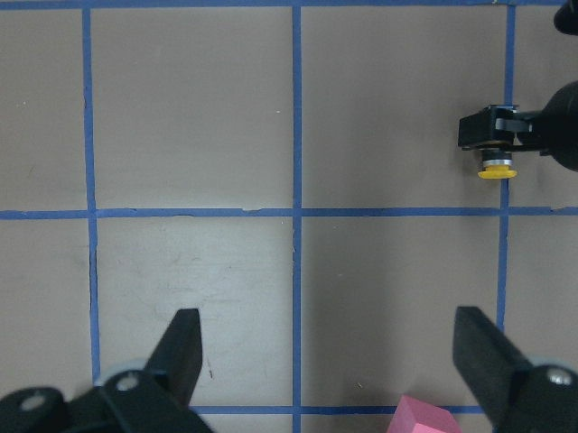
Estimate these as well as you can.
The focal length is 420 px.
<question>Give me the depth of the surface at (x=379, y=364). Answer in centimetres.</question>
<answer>50.0 cm</answer>
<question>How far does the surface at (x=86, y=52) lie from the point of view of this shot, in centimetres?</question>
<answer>47.9 cm</answer>
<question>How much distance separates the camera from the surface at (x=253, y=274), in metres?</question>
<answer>0.494 m</answer>
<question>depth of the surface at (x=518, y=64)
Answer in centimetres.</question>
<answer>47.8 cm</answer>
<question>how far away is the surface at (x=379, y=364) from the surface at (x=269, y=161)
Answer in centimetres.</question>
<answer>27.2 cm</answer>
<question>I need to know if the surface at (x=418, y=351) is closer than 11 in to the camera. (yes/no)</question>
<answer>no</answer>
